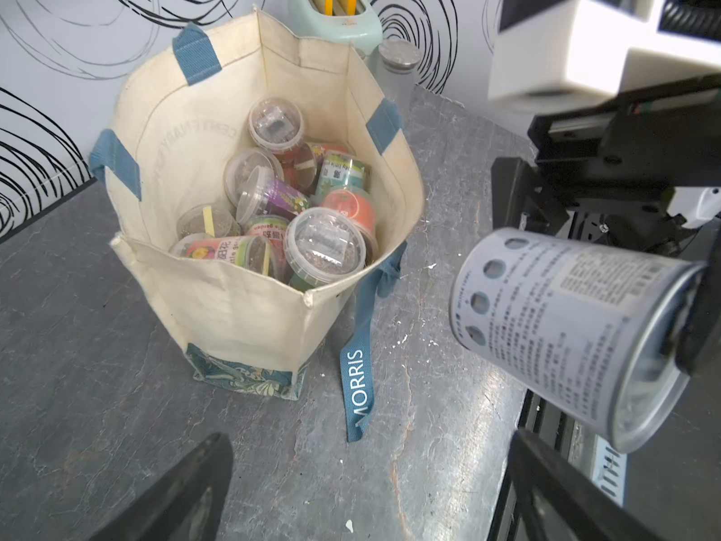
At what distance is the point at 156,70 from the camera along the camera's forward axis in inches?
11.33

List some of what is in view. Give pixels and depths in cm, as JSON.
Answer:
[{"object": "cream canvas bag", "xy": [221, 305], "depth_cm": 22.3}, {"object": "metal tin can", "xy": [567, 337], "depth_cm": 11.3}]

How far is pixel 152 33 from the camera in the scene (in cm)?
50.8

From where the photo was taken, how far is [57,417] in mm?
338

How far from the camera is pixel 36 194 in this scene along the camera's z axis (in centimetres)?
47.2

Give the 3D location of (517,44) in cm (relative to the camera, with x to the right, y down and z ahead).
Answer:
(5.0, -6.7, 9.5)

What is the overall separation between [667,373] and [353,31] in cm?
54.3

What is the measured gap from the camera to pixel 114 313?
39.7 cm

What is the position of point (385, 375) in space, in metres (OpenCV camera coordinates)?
(0.034, 0.128, 0.393)

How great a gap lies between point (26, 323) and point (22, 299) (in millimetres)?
36

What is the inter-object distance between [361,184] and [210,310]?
0.220 metres

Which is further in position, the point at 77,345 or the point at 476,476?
the point at 77,345

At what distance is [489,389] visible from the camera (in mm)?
397

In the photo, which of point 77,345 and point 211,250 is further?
point 77,345

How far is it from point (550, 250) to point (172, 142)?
0.353 m

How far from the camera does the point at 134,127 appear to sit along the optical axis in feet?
0.868

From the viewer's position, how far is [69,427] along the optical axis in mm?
334

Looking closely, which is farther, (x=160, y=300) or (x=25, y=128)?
(x=25, y=128)
